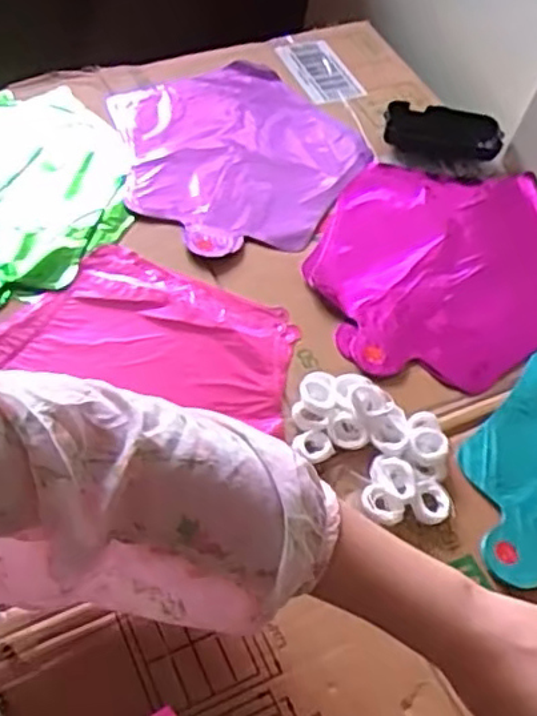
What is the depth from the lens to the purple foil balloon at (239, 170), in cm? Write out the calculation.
Edges: (132, 158), (373, 158)
Physical size parallel to the image plane ≈ 22.7 cm
Size in the image = 373 − 132 = 241 px
Focal length ≈ 760 px
Depth = focal length × physical size / size in the image = 760 × 22.7 / 241 = 71.6 cm
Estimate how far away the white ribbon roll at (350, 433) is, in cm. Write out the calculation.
Edges: (326, 431), (366, 431)
Physical size parallel to the image plane ≈ 2.9 cm
Size in the image = 366 − 326 = 40 px
Depth = focal length × physical size / size in the image = 760 × 2.9 / 40 = 55.1 cm
